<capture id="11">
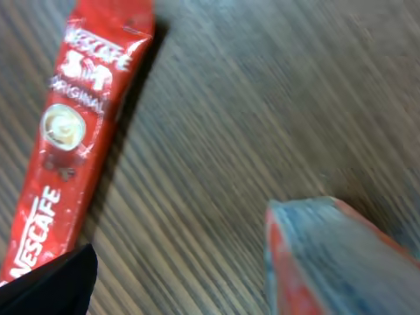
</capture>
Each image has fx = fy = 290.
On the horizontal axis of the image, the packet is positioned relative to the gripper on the left.
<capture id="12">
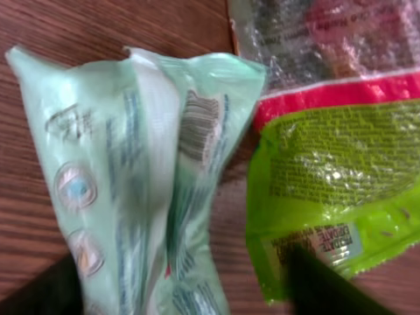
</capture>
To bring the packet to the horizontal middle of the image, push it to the left.
